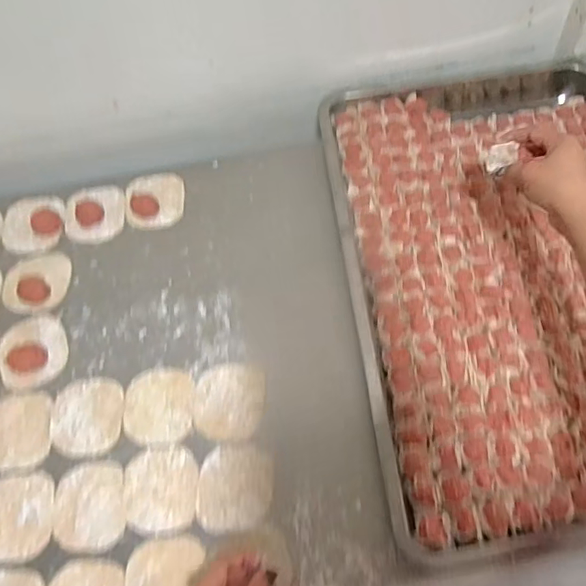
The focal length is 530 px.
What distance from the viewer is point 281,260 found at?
26.28 inches

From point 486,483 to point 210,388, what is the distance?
31.2 cm

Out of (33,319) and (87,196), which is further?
(87,196)

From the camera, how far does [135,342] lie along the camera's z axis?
0.65 m

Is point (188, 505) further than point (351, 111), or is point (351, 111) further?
point (351, 111)

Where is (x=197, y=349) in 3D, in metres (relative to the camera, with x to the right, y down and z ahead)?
(-0.108, 0.066, 0.637)

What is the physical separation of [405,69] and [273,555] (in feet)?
2.04

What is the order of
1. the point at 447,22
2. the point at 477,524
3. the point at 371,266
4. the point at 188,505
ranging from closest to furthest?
the point at 477,524 → the point at 188,505 → the point at 371,266 → the point at 447,22

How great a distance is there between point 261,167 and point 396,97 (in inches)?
8.31

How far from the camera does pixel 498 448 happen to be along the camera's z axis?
0.51 metres

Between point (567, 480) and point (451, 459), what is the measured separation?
11.3cm

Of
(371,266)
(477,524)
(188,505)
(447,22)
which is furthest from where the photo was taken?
(447,22)

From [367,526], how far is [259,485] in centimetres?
11.7

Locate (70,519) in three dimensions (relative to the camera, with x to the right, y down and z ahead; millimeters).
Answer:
(-222, 231, 574)

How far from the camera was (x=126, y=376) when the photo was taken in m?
0.63

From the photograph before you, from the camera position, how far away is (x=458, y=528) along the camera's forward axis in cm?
48.7

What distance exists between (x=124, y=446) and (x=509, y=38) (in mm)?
708

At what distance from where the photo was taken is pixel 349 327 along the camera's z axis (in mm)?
610

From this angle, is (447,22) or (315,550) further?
(447,22)

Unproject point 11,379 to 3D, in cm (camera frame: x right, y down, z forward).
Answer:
(-31.6, 9.9, 65.1)

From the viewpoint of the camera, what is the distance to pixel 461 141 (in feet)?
2.25

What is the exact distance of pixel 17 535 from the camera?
575mm

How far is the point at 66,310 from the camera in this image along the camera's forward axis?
0.69 metres
